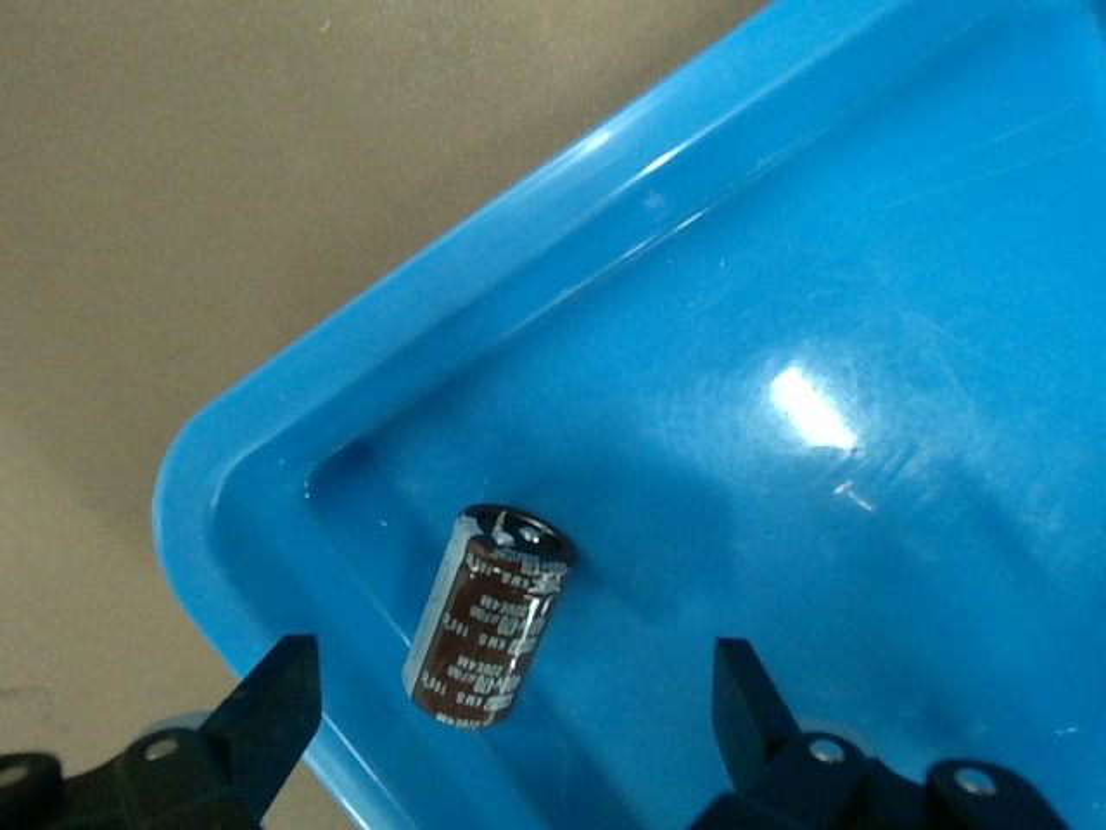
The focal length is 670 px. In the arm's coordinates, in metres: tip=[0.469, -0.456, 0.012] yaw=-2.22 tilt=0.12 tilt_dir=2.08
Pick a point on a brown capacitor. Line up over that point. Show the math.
Brown capacitor: pixel (489, 618)
Going straight down, the gripper lands at: (516, 675)
Offset right in the image ≈ -0.004 m
Offset up in the image ≈ 0.021 m
Image right, in the arm's axes = (cos(yaw), sin(yaw)) = (cos(-2.22), sin(-2.22)) = (-0.605, -0.797)
Image up, in the arm's axes = (-sin(yaw), cos(yaw)) = (0.797, -0.605)
Move = offset right * image right + offset up * image up = -0.004 * (-0.605, -0.797) + 0.021 * (0.797, -0.605) = (0.019, -0.010) m
Goal = tip + move = (0.469, -0.456) + (0.019, -0.010) = (0.488, -0.466) m
Distance to move = sqrt(0.019^2 + (-0.010)^2) = 0.021 m
Lined up before the move (within 0.02 m)? 0.021 >= 0.02, so no
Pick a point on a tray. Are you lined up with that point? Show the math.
Tray: pixel (519, 260)
Going straight down, the gripper lands at: (516, 675)
Offset right in the image ≈ 0.005 m
Offset up in the image ≈ 0.098 m
Image right, in the arm's axes = (cos(yaw), sin(yaw)) = (cos(-2.22), sin(-2.22)) = (-0.605, -0.797)
Image up, in the arm's axes = (-sin(yaw), cos(yaw)) = (0.797, -0.605)
Move = offset right * image right + offset up * image up = 0.005 * (-0.605, -0.797) + 0.098 * (0.797, -0.605) = (0.075, -0.063) m
Goal = tip + move = (0.469, -0.456) + (0.075, -0.063) = (0.544, -0.519) m
Distance to move = sqrt(0.075^2 + (-0.063)^2) = 0.098 m
Lined up (within 0.02 m)? 0.098 >= 0.02, so no
